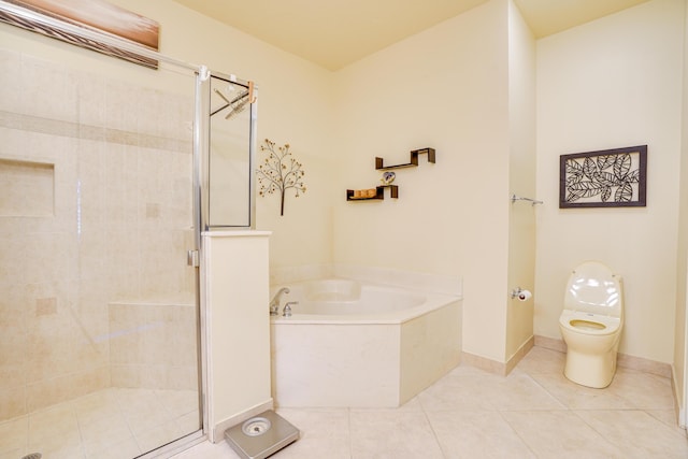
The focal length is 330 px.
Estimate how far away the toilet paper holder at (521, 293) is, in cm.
246.1
